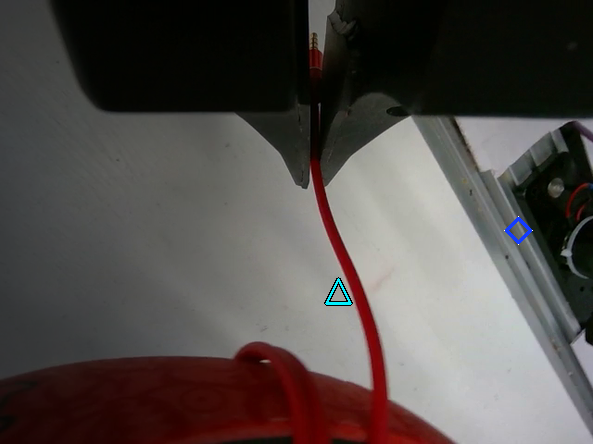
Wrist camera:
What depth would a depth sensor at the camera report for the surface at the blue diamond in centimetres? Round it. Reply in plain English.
Maybe 36 cm.
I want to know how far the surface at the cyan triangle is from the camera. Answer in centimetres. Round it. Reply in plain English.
Its depth is about 30 cm.
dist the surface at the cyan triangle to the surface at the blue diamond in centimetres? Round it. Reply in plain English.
About 20 cm.
